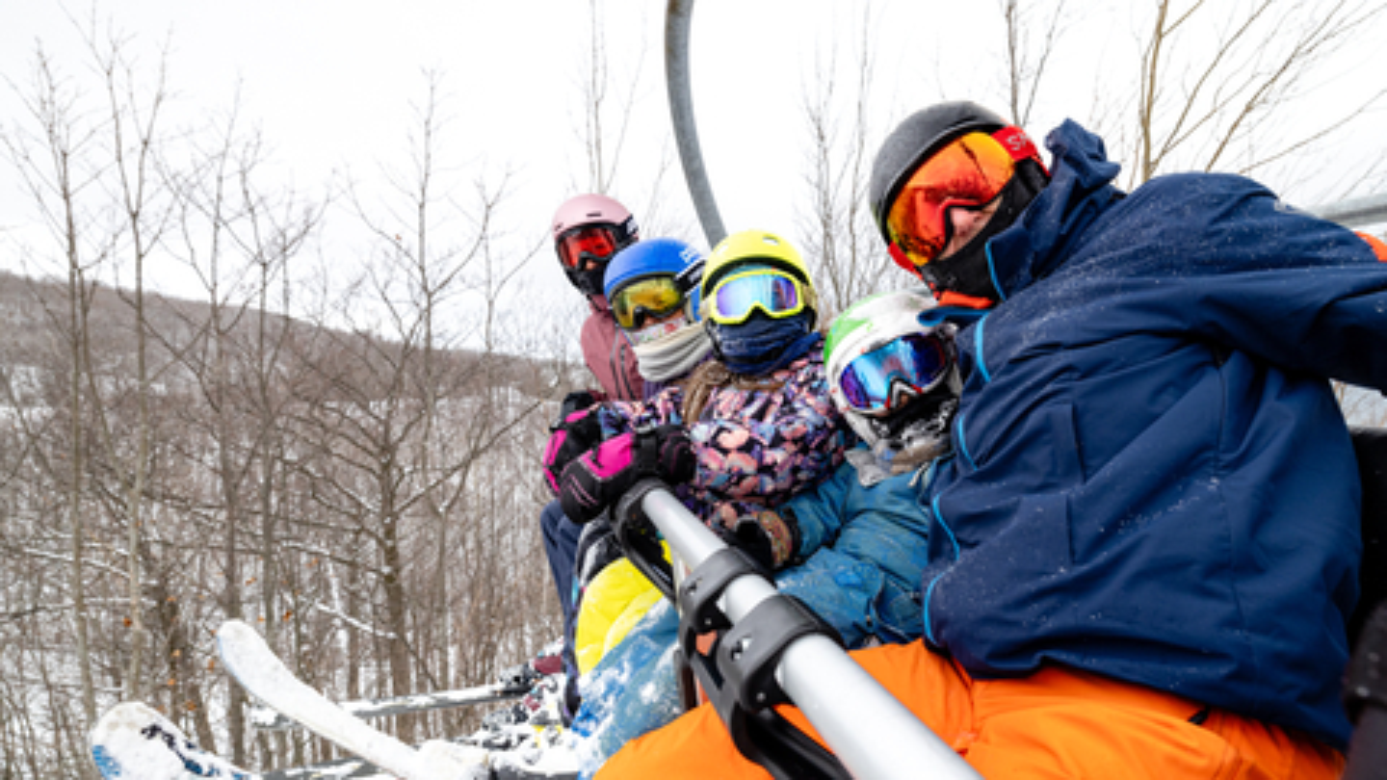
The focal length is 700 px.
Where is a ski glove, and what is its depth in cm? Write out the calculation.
Pixel: (625, 469)
Endpoints: (559, 498), (689, 443)
Size in the image = √((689 - 559)² + (498 - 443)²) = 141 px
True size ≈ 21.3 cm
Depth = focal length · true size / size in the image = 700 · 21.3 / 141 = 105.7 cm
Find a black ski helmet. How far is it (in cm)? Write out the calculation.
Pixel: (920, 148)
Endpoints: (868, 197), (972, 102)
Size in the image = √((972 - 868)² + (197 - 102)²) = 141 px
True size ≈ 18.1 cm
Depth = focal length · true size / size in the image = 700 · 18.1 / 141 = 89.9 cm
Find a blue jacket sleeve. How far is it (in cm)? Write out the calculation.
Pixel: (862, 556)
Endpoints: (850, 466), (871, 634)
Size in the image = √((871 - 850)² + (634 - 466)²) = 169 px
True size ≈ 23.8 cm
Depth = focal length · true size / size in the image = 700 · 23.8 / 169 = 98.6 cm
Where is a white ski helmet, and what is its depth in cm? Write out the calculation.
Pixel: (876, 336)
Endpoints: (848, 423), (917, 290)
Size in the image = √((917 - 848)² + (423 - 290)²) = 150 px
True size ≈ 21.8 cm
Depth = focal length · true size / size in the image = 700 · 21.8 / 150 = 101.7 cm
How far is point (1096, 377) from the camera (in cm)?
67.0
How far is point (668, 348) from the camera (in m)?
1.48
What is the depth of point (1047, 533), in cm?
65.0
